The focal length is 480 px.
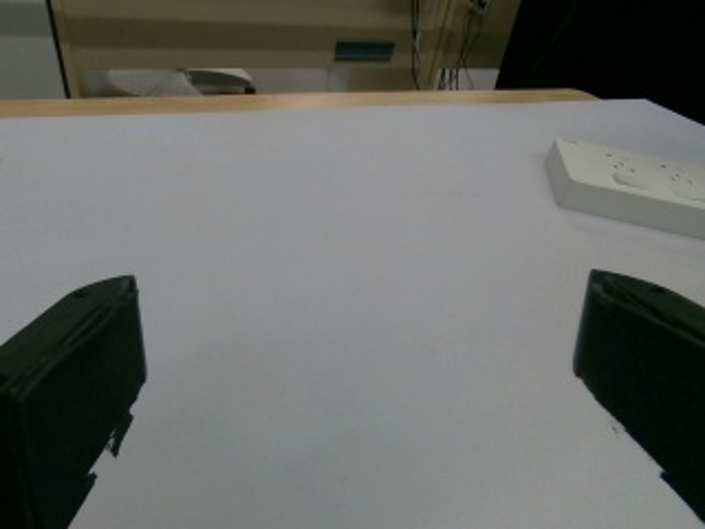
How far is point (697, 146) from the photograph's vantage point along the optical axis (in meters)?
0.559

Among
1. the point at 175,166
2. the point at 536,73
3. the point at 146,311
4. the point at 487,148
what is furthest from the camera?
the point at 536,73

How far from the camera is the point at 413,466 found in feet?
0.624

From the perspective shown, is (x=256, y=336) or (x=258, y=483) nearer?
(x=258, y=483)

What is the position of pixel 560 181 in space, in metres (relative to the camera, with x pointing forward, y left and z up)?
(0.396, -0.164, 0.066)

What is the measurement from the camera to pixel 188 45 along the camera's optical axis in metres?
1.345

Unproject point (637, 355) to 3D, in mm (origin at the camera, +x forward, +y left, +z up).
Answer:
(80, -45, -15)

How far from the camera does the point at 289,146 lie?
0.398 meters

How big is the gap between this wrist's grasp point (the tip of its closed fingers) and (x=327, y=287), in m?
0.153

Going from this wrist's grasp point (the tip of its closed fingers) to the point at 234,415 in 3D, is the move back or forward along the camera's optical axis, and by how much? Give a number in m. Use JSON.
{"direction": "forward", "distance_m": 0.079}

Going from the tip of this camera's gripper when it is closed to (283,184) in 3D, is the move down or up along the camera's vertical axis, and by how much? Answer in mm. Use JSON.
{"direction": "up", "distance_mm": 66}

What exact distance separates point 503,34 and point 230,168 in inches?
61.08

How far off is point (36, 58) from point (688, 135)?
1.415 meters

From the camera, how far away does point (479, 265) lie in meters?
0.306

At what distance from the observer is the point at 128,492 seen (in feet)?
0.525

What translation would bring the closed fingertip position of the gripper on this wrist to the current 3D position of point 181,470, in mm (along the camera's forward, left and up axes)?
(57, 63, -70)

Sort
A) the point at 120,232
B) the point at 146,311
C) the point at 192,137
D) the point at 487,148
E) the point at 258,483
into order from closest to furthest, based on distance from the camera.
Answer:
the point at 258,483, the point at 146,311, the point at 120,232, the point at 192,137, the point at 487,148

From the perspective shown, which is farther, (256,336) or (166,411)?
(256,336)

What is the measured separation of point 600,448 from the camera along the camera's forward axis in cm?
21.4

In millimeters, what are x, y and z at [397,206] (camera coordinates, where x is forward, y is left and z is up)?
(349, -32, 42)

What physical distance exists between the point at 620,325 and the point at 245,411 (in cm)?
15.1

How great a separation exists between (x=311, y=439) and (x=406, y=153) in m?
0.293

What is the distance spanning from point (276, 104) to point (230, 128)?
0.408 feet

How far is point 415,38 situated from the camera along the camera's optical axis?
1611 millimetres

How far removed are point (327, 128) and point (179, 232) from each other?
205 mm

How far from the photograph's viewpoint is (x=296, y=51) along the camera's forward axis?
4.909ft
